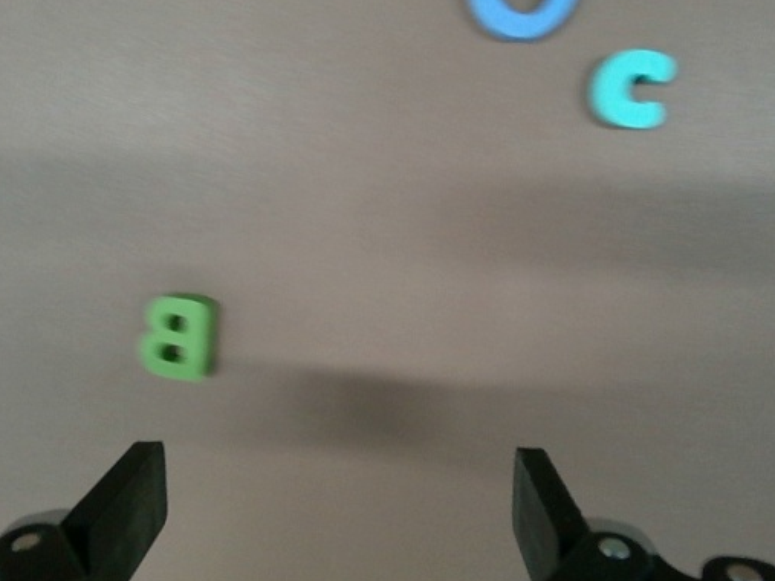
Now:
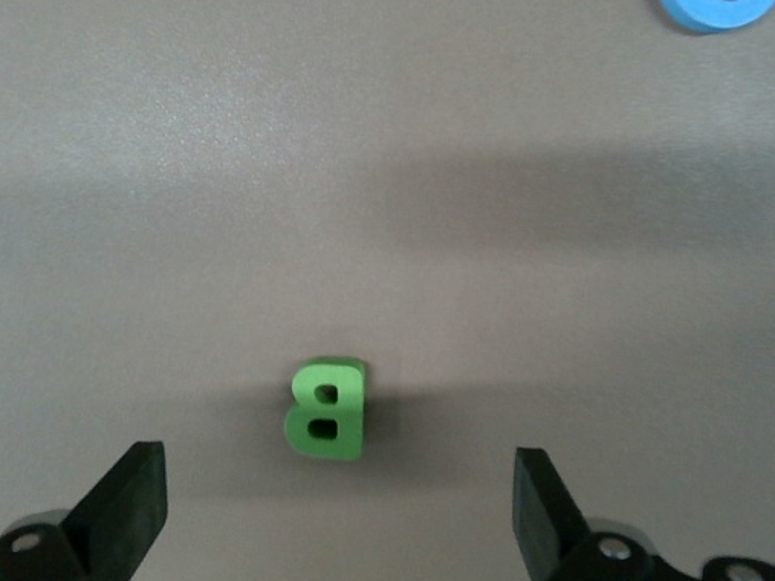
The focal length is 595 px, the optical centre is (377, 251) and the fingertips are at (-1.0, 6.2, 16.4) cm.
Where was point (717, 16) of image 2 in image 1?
[517, 27]
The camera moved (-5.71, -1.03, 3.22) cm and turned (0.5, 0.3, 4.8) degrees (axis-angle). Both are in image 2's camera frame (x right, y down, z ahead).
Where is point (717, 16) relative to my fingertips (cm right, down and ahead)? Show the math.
Same point in image 1: (517, 27)
Lens distortion: small
With the camera's turn undone = (517, 27) rotated by (-0.5, -0.3, -4.8) degrees = (494, 22)
Parallax in x = 494 - 717 = -223 px
Pixels from centre = 494 - 377 = 117 px
Depth = (focal length · move right - pixels from centre · move ahead) / parallax = (595 · (-5.71) - 117 · 3.22) / (-223) = (-3397.45 - 376.74) / (-223) = -3774.19 / (-223) = 16.9 cm
Right of the camera = (x - centre x) · depth / focal length = (717 - 377) · 16.9 / 595 = 9.7 cm
Down from the camera = (y - centre y) · depth / focal length = (16 - 251) · 16.9 / 595 = -6.7 cm
From the fingertips = (right, down, depth) - fingertips = (9.7, -6.7, 16.9) - (-1.0, 6.2, 16.4) = (10.7, -12.9, 0.5) cm
If I closed now, would that point be between the fingertips? no
